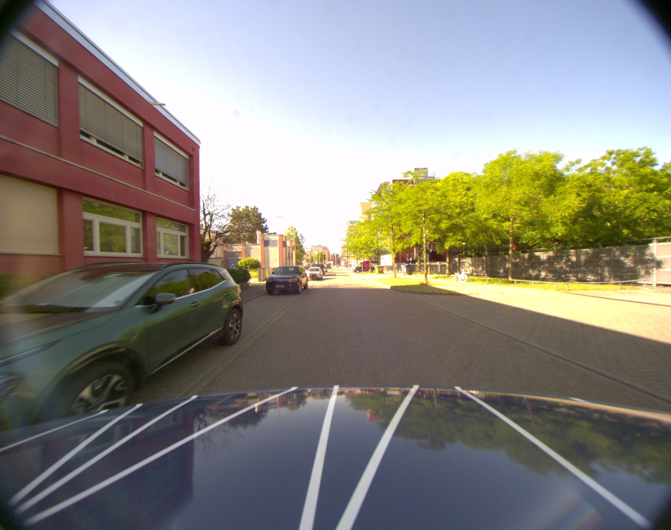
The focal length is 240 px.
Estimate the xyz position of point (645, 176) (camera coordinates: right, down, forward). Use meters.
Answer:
(17.46, -5.15, 13.31)

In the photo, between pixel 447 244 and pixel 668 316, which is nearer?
pixel 668 316

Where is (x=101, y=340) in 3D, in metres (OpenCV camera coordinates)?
(-2.24, 0.69, 2.24)

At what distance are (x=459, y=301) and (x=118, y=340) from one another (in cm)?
1042

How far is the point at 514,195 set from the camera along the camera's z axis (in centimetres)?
1254

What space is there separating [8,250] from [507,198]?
19908 mm

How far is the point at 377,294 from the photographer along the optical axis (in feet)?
40.8

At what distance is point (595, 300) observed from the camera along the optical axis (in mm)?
9013

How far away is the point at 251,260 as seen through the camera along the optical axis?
1230 inches

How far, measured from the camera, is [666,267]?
1166 cm

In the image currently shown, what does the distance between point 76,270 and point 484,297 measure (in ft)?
48.7

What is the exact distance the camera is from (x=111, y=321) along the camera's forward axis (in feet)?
8.05

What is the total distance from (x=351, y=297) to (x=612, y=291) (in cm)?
1187

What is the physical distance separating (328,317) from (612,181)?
20235 mm

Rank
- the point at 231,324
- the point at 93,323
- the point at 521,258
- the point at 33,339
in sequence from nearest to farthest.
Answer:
the point at 33,339 → the point at 93,323 → the point at 231,324 → the point at 521,258

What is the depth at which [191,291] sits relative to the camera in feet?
12.2

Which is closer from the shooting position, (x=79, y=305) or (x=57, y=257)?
(x=79, y=305)

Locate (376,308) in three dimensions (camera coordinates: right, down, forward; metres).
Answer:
(1.45, 1.50, 8.62)

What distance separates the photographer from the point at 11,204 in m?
5.94

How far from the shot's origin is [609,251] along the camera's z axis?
1408 centimetres

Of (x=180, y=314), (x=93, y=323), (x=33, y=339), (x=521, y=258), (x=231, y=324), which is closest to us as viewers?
(x=33, y=339)

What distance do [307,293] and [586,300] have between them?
41.7 ft

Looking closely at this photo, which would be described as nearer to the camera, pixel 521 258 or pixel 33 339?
pixel 33 339
